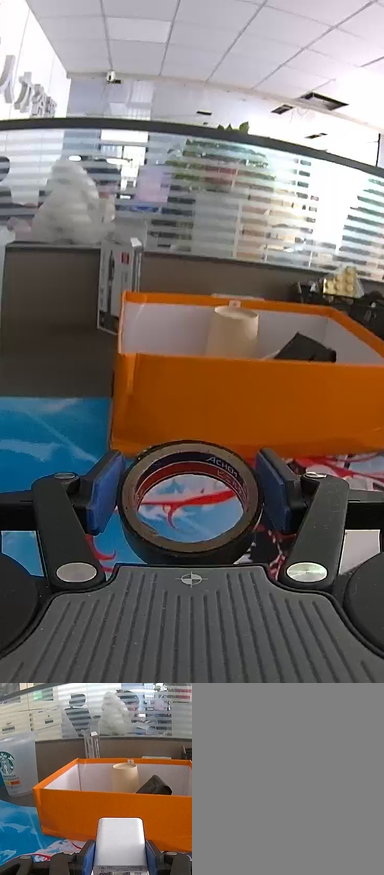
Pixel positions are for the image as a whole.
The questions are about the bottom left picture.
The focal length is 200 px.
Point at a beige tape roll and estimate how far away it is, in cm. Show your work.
Location: (125, 777)
Opposite edges: (112, 778), (138, 775)
Size in pixels = sqrt((138 - 112)^2 + (778 - 775)^2) = 26 px
Real size ≈ 5.8 cm
Depth = focal length * real size / size in pixels = 200 * 5.8 / 26 = 44.6 cm
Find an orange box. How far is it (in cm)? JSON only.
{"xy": [118, 805], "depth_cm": 30.0}
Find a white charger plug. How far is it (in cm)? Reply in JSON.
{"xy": [119, 847], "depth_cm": 12.4}
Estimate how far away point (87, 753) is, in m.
0.629
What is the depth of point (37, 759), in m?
0.731
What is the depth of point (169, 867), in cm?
9.1
